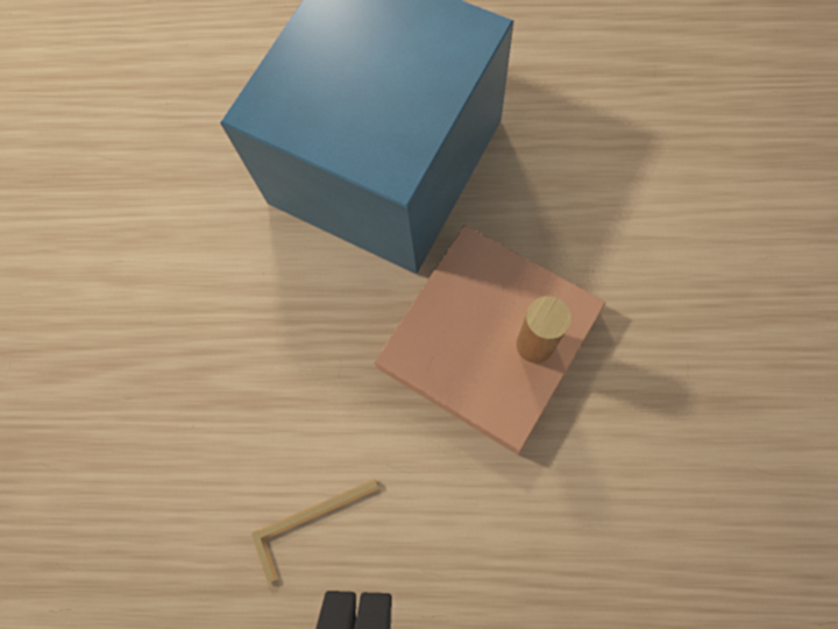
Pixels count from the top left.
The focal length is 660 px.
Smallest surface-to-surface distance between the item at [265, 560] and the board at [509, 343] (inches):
1.7
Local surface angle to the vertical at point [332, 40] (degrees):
90
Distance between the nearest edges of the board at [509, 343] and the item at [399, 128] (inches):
0.4
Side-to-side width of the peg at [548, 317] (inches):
0.7
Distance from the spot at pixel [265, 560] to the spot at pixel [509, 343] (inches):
5.7
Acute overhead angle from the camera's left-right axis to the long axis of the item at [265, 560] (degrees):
23
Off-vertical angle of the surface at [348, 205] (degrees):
0
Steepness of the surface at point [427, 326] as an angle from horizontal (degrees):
0
